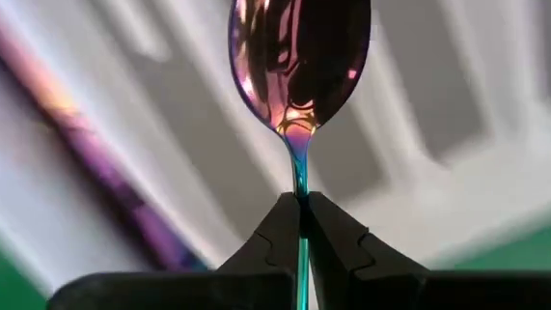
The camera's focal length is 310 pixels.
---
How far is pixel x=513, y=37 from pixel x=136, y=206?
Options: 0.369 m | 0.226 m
0.226 m
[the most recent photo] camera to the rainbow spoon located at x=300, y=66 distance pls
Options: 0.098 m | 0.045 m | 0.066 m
0.098 m
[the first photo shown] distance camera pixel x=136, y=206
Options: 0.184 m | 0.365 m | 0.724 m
0.184 m
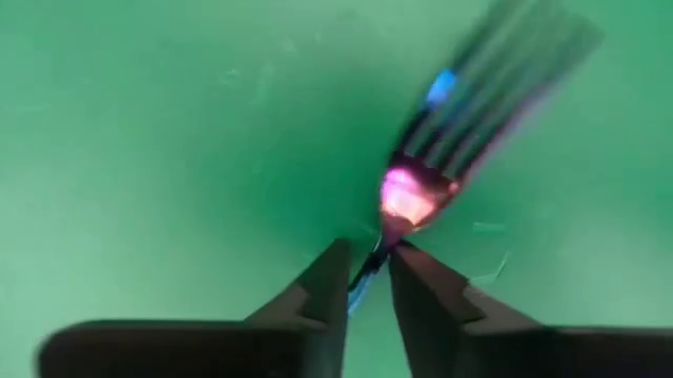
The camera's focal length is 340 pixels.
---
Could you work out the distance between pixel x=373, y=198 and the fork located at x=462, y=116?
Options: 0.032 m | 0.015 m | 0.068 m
0.032 m
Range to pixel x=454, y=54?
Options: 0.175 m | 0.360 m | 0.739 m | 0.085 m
0.085 m
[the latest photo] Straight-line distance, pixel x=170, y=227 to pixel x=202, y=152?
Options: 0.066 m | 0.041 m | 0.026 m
0.026 m
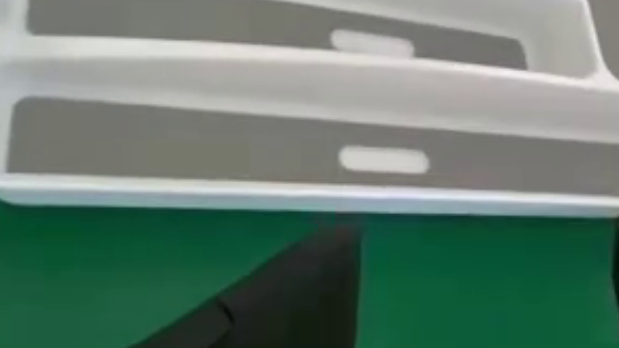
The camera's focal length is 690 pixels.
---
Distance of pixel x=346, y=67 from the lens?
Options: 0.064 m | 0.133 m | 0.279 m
0.279 m
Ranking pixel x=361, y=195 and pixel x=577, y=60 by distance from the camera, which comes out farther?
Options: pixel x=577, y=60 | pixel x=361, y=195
pixel x=577, y=60
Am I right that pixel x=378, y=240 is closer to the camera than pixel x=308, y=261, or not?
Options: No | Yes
No
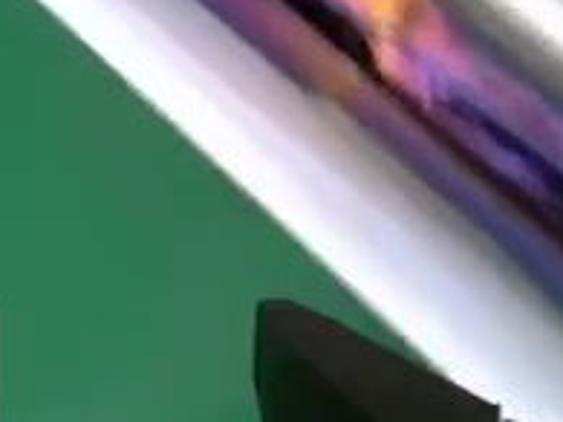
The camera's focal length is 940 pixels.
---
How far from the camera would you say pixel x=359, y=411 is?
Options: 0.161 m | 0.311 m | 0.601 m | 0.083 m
0.083 m
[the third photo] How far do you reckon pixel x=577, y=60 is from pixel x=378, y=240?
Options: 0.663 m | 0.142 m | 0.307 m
0.142 m
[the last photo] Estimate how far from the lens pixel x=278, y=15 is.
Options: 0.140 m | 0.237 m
0.237 m
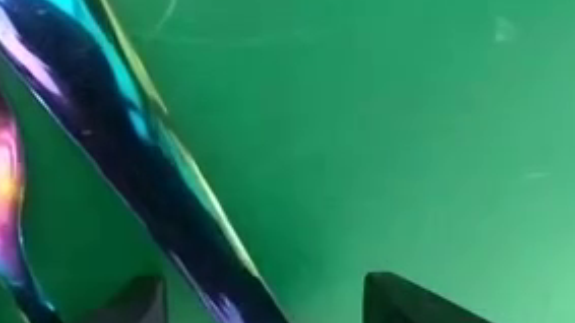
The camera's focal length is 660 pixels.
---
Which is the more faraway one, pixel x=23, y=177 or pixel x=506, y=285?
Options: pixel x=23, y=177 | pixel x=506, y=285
pixel x=506, y=285
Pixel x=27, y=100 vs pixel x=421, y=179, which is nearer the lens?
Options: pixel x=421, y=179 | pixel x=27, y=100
pixel x=27, y=100
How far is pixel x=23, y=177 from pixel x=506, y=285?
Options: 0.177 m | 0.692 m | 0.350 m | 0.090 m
0.090 m
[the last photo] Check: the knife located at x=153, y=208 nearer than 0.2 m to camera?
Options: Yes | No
Yes
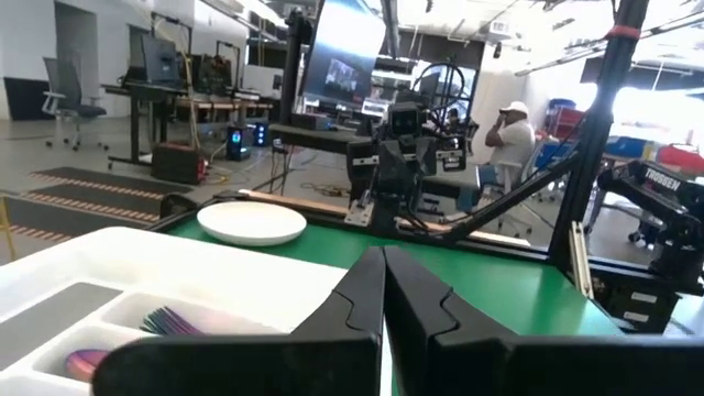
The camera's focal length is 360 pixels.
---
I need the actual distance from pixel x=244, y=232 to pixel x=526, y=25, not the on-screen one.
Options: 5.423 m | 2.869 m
5.423 m
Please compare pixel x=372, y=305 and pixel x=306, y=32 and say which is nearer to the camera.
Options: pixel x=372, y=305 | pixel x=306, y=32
pixel x=372, y=305
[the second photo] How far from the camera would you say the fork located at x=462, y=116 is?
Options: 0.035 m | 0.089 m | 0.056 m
0.089 m
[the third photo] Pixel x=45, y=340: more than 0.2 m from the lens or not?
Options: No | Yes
Yes
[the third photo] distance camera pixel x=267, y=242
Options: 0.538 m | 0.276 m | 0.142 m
0.276 m
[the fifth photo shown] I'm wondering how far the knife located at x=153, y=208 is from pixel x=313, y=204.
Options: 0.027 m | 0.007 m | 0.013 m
0.027 m
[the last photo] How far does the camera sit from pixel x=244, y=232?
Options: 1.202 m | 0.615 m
0.615 m
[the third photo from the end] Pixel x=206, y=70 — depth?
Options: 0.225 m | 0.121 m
0.225 m
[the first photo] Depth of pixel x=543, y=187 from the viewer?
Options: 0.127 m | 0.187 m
0.187 m
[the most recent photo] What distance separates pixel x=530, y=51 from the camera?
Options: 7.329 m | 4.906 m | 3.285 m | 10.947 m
4.906 m
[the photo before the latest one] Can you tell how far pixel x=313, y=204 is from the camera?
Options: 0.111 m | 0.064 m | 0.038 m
0.111 m
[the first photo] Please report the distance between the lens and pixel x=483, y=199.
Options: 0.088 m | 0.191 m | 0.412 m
0.191 m
